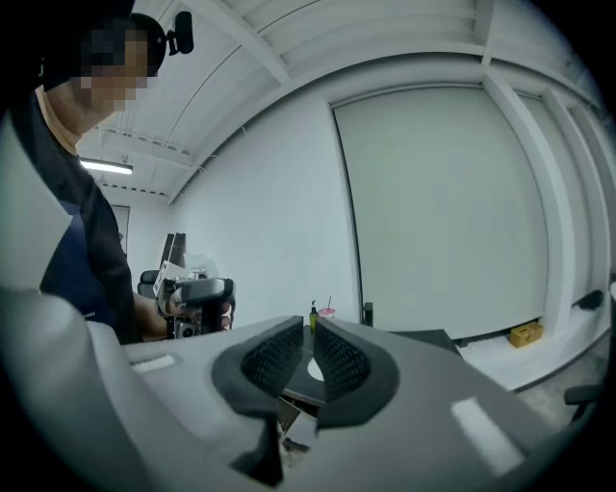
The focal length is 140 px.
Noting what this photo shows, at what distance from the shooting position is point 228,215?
133.3 cm

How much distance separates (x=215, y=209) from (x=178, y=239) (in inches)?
43.90

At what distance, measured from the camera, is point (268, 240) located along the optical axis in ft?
3.531

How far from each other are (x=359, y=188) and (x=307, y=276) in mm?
671

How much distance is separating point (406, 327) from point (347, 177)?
1.069 metres

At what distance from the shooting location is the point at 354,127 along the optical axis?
2.962 feet

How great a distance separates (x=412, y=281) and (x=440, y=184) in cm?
61.1

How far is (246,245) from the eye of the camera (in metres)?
1.191

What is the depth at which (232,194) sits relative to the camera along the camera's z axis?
4.311 feet

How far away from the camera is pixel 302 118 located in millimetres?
951

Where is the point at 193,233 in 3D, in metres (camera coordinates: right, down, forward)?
(-1.683, -0.185, 1.768)

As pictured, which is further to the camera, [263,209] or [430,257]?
[263,209]

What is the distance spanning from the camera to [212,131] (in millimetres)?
1283

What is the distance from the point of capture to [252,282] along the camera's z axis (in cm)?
116.0

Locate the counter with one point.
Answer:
(424, 339)

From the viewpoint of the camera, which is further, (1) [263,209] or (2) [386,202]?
(1) [263,209]

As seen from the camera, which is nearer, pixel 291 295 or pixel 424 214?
pixel 424 214

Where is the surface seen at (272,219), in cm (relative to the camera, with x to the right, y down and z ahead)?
(-28.2, -19.6, 105.6)
